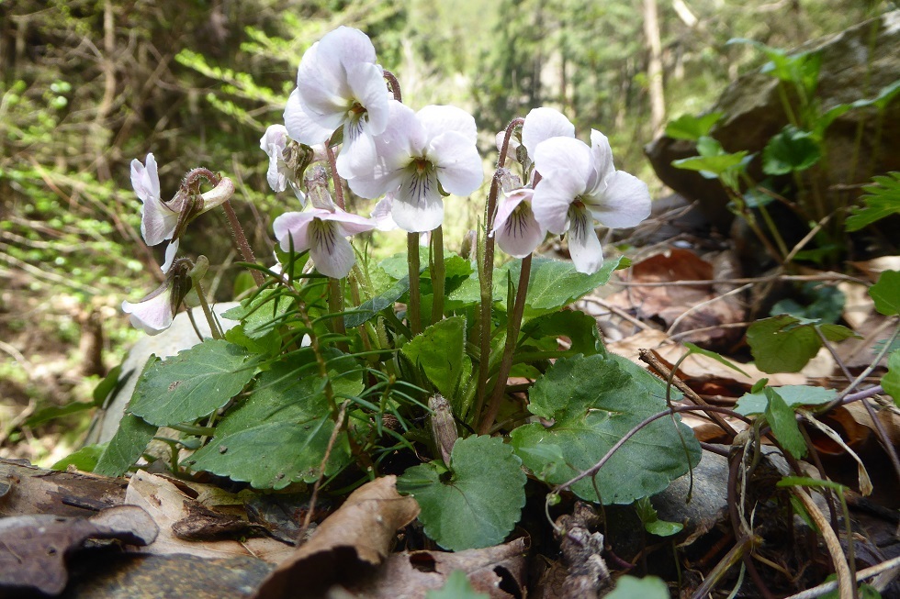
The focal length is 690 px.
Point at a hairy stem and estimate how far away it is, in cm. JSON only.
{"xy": [507, 348], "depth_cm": 12.9}
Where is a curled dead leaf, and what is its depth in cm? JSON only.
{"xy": [345, 542], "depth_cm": 9.2}
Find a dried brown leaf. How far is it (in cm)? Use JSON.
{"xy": [185, 518], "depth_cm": 11.5}
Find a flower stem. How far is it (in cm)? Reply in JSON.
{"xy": [488, 266], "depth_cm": 12.6}
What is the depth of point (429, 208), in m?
0.121
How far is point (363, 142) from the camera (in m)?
0.116
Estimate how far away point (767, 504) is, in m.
0.126
